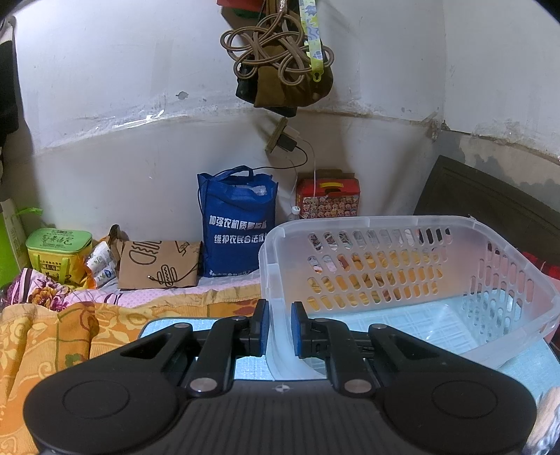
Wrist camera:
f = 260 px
Nearer to camera: point 383,271, or point 306,164? Tell me briefly.
Answer:
Point 383,271, by the look of it.
Assess if point 344,176 is at a larger distance from the camera than point 103,235.
Answer:
Yes.
how far away is point 313,77 from point 344,176
Use inches. Answer in a sentence.
Answer:
It's about 20.0in.
Camera distance of point 313,77? Use inches. Tell me briefly.
Answer:
21.7in, roughly.
